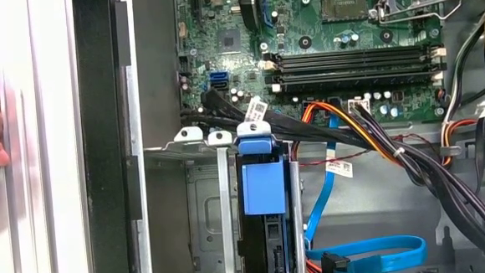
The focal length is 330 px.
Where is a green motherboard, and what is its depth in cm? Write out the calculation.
Pixel: (313, 13)
Edges: (177, 46), (439, 46)
Apparent size = 439 - 177 = 262 px
Physical size ≈ 24.1 cm
Depth = focal length · physical size / apparent size = 330 · 24.1 / 262 = 30.4 cm
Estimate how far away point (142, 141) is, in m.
0.166
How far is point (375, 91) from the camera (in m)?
0.302
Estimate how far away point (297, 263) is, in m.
0.183
